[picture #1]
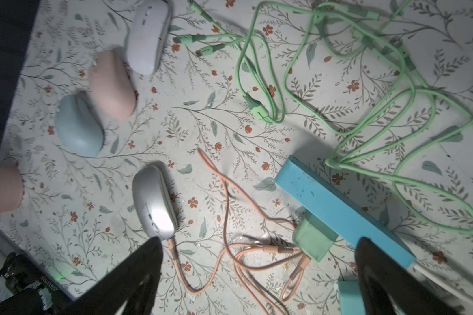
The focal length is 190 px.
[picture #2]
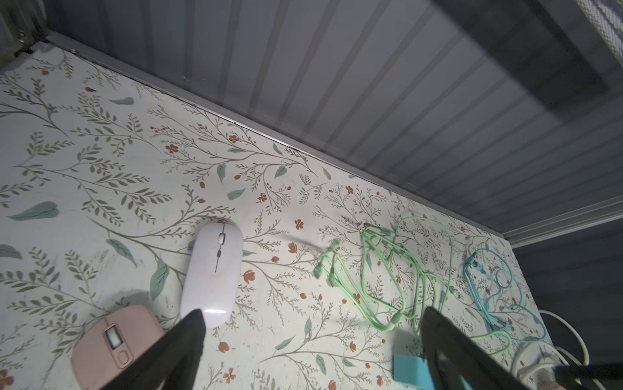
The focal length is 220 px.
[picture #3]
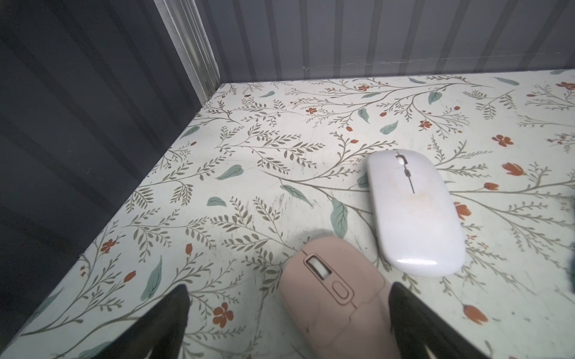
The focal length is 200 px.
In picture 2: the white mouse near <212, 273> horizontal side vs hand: left
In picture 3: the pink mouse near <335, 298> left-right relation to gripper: right
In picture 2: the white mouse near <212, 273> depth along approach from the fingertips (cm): 11.9
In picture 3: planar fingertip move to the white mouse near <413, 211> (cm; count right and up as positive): (9.3, 0.1)
